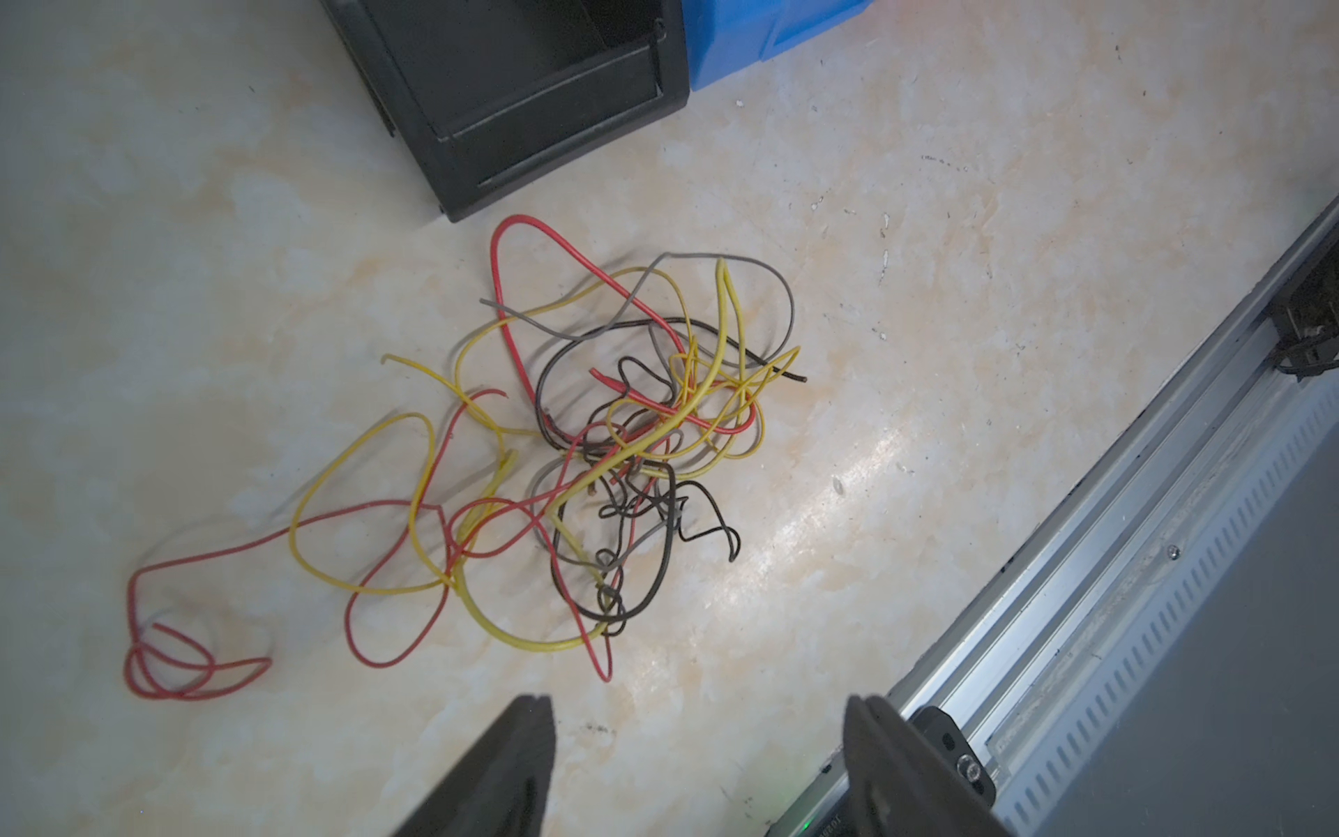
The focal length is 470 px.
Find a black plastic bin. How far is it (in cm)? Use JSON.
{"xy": [490, 111], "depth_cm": 17.3}
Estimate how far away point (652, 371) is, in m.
0.23
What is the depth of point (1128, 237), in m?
0.33
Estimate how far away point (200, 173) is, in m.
0.18
